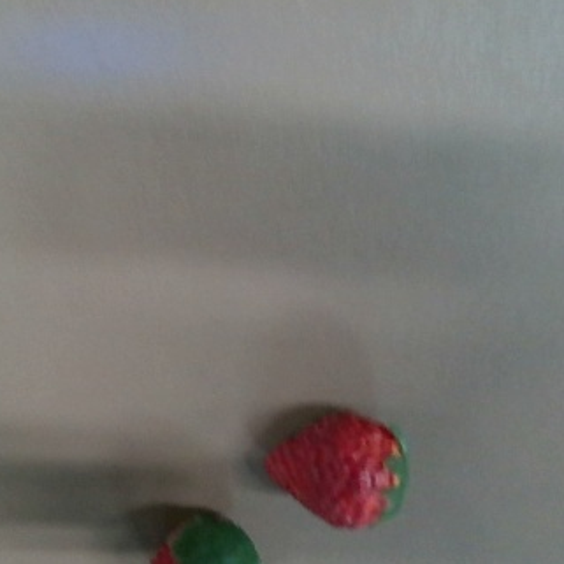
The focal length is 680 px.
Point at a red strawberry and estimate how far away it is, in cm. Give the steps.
Position in the image: (343, 464)
Edge pixels: (302, 431), (397, 508)
Size in pixels = √((397 − 302)² + (508 − 431)²) = 122 px
Actual size ≈ 3.3 cm
Distance = focal length × actual size ÷ size in pixels = 680 × 3.3 ÷ 122 = 18.4 cm
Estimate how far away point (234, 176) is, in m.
0.167
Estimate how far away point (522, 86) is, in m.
0.167
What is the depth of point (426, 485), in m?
0.213
